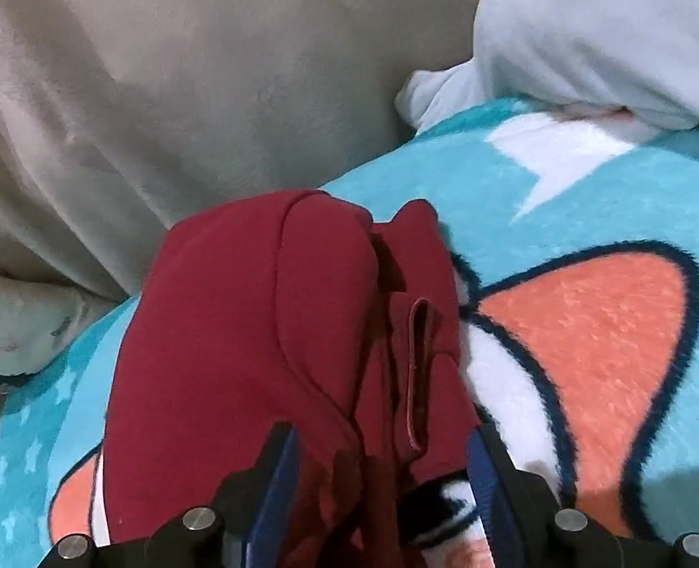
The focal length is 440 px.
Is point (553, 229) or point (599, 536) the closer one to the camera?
point (599, 536)

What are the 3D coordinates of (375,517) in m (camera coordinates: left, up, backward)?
(-0.008, -0.079, -0.135)

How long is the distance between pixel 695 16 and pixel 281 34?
0.851ft

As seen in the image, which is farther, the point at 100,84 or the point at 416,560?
the point at 100,84

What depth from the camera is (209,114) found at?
330 millimetres

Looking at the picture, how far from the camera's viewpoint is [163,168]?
14.41 inches

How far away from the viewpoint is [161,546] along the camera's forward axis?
0.065 m

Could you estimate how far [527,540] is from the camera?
66 mm

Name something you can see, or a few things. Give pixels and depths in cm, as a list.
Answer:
- beige curtain (138, 1): 24.1 cm
- garment (261, 369): 16.5 cm

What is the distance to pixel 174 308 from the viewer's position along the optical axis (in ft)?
0.672

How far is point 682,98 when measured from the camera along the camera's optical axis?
15.3cm

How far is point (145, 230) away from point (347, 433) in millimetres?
373

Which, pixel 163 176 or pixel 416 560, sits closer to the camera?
pixel 416 560

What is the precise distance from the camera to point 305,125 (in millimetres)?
351

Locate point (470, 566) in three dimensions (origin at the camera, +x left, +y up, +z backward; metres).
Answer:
(-0.047, -0.113, -0.147)

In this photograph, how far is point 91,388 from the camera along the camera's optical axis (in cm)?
39.4

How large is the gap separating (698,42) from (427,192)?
0.615ft

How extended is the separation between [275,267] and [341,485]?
3.87 inches
